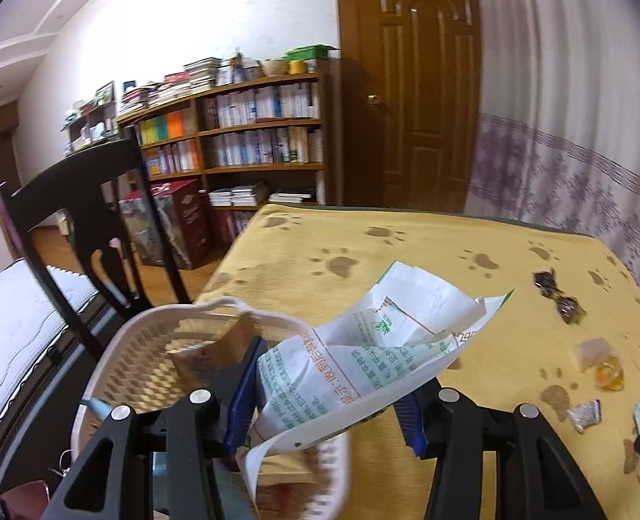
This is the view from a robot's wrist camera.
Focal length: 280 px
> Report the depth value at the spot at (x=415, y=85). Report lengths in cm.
About 131.4 centimetres from the camera.
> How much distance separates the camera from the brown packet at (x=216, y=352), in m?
It's about 0.188 metres away.
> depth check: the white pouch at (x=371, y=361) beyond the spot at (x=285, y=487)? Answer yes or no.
No.
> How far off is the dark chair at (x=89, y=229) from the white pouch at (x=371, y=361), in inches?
Close to 26.1 inches.
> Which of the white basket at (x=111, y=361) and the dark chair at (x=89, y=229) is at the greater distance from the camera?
It would be the dark chair.
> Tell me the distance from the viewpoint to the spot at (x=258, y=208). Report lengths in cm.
Estimated at 171.2 centimetres.
